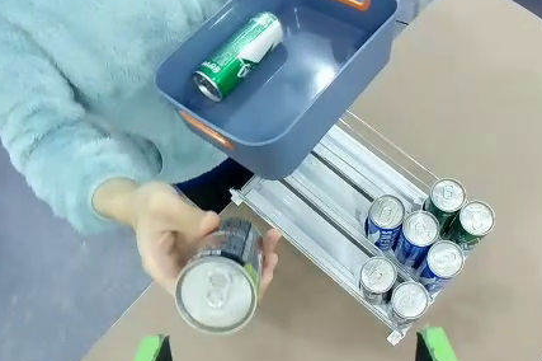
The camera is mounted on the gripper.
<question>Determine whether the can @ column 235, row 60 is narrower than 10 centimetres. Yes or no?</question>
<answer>Yes.</answer>
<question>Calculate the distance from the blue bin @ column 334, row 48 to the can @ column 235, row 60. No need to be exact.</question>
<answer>15 centimetres.</answer>
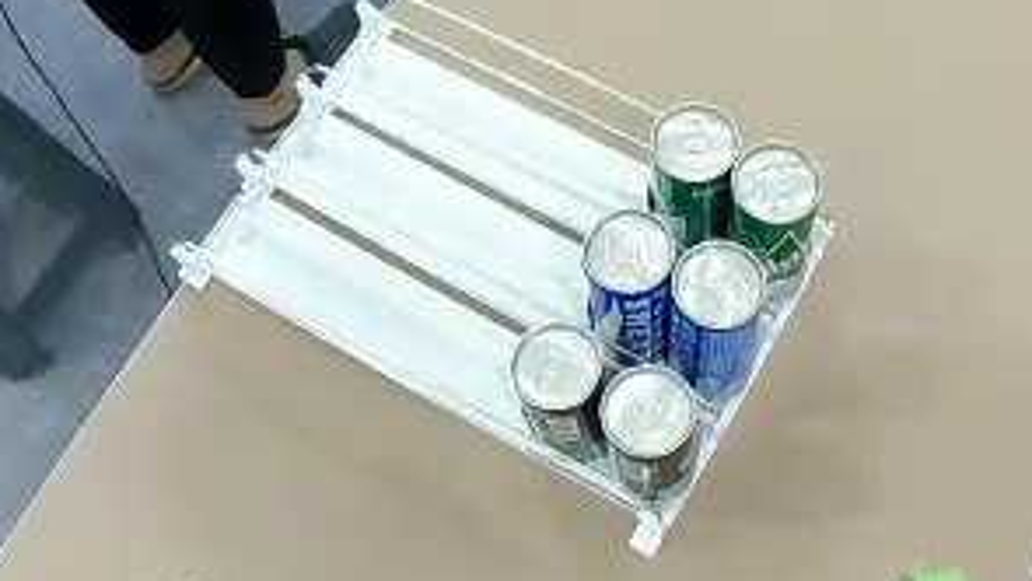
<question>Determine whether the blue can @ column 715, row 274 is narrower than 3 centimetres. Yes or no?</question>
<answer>No.</answer>
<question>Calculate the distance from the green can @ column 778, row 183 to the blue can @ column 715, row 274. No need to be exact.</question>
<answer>7 centimetres.</answer>
